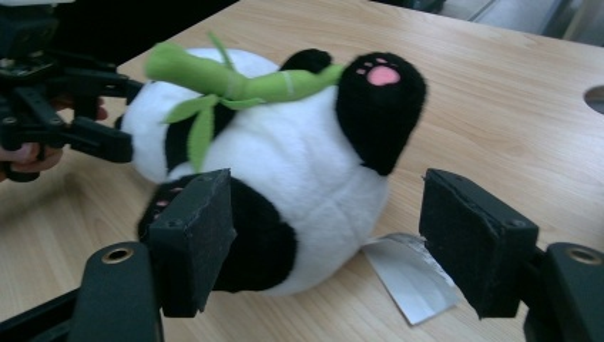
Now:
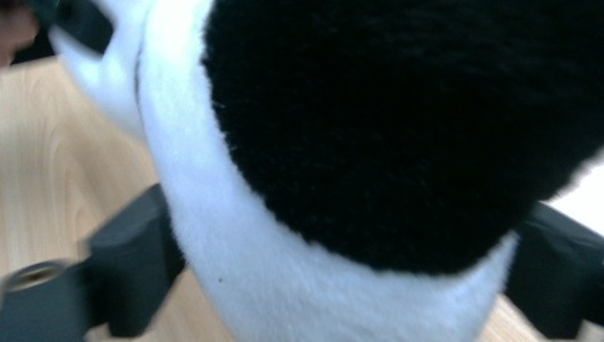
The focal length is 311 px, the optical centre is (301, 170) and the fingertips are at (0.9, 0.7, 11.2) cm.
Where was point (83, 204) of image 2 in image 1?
[98, 215]
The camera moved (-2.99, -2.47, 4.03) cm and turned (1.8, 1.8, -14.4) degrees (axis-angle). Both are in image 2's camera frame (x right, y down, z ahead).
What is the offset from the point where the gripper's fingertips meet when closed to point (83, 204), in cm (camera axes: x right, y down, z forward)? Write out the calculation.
Match in image 1: (98, 215)
Lens distortion: small
Without the rotation = (98, 215) rotated by (-1.8, -1.8, 14.4) degrees = (77, 171)
Disparity in y = 171 - 204 = -33 px
Pixels from centre = 171 - 170 = 1 px
Depth = (focal length * move down - pixels from centre * move ahead) / disparity = (311 * (-2.47) - 1 * 4.03) / (-33) = (-768.17 - 4.03) / (-33) = -772.2 / (-33) = 23.4 cm
Right of the camera ~ -16.6 cm
Down from the camera ~ 2.6 cm
Offset = (right, down, depth) - fingertips = (-16.6, 2.6, 23.4) - (0.9, 0.7, 11.2) = (-17.5, 1.9, 12.2) cm
Would the fingertips close on that exact spot? no
